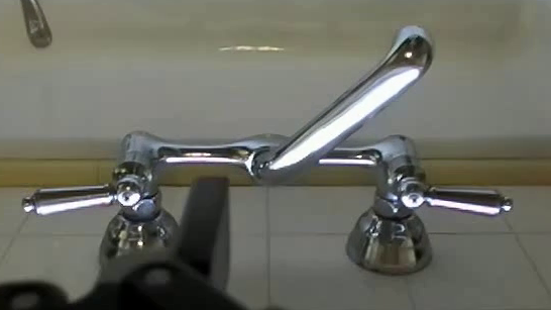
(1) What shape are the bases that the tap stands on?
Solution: They are rounded and bell-shaped, flaring out toward the bottom.
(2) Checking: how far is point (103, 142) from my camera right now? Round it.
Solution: 76 centimetres
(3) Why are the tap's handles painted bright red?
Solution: The handles aren't red; they have a shiny silver finish.
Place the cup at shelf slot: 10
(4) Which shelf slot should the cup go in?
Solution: The cup should go in shelf slot 10.
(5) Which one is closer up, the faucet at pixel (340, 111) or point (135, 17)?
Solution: The faucet at pixel (340, 111)
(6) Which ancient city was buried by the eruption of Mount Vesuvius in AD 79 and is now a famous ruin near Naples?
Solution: The city was Pompeii.
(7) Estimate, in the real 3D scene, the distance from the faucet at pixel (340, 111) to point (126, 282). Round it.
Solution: 41 centimetres
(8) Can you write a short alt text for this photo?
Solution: A shiny two-handled faucet mounted on pale tiles, with a dark gripper in the foreground.
